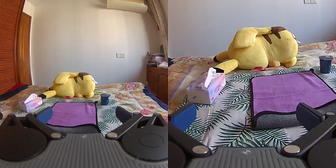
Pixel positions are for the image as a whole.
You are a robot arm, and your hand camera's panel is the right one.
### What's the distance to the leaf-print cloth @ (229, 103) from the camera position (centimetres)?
~48.0 centimetres

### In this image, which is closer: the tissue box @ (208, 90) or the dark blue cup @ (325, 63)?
the tissue box

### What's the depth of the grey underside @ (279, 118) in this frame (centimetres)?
~34.8 centimetres

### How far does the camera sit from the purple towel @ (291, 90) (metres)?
~0.507 metres

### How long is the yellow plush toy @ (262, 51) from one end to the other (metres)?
~0.371 metres

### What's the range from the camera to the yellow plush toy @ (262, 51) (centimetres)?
~78.4 centimetres

